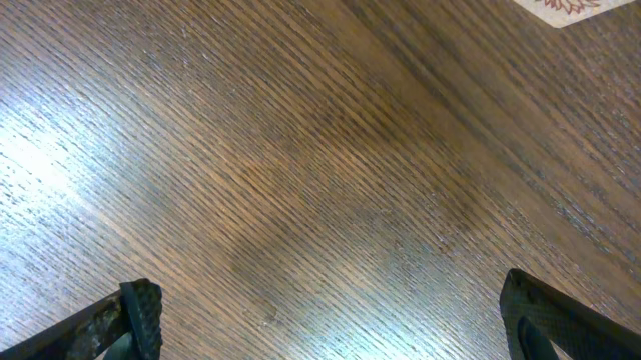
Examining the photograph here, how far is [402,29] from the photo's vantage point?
100 millimetres

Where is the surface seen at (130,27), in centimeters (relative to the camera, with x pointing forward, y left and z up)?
(10.3, 6.1, 4.9)

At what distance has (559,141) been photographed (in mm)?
105

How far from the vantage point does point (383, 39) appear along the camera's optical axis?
10.1 cm

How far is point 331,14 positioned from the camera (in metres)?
0.100

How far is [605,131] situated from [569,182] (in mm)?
19

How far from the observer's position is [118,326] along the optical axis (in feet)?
0.233

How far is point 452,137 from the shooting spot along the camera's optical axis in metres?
0.106

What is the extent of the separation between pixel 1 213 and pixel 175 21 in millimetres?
95

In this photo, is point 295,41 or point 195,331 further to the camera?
point 195,331

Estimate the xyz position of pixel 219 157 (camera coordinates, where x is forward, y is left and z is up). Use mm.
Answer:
(110, 35, 8)

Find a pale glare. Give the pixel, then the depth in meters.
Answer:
[40,141], 0.111 meters

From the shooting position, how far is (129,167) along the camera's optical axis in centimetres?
11.2

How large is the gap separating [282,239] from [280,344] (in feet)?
0.141

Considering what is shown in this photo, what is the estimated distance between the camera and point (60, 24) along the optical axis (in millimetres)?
103

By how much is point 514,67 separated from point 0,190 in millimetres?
180
